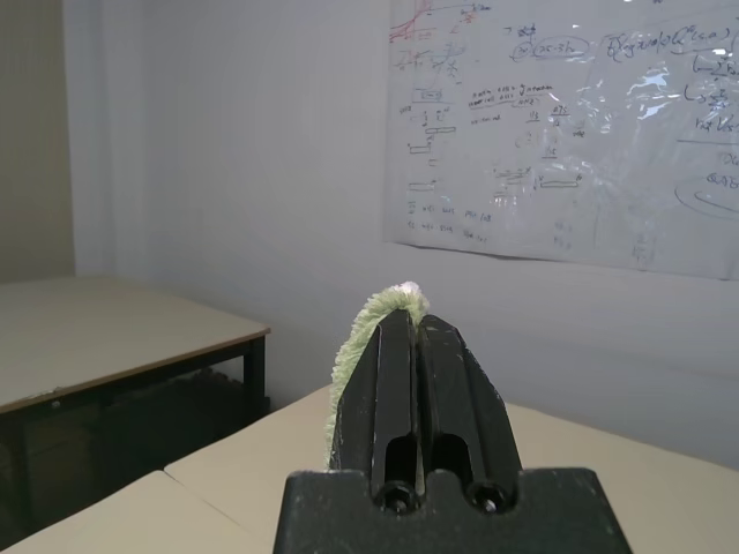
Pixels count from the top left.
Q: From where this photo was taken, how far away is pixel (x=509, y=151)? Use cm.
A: 121.7 centimetres
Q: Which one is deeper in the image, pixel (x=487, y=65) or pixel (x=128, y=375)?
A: pixel (x=487, y=65)
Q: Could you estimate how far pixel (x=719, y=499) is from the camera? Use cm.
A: 70.0 centimetres
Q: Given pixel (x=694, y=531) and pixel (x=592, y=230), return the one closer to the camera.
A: pixel (x=694, y=531)
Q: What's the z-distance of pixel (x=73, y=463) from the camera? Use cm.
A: 153.4 centimetres
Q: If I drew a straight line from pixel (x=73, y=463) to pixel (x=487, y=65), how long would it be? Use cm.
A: 180.7 centimetres
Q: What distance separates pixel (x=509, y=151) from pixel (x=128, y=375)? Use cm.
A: 110.2 centimetres
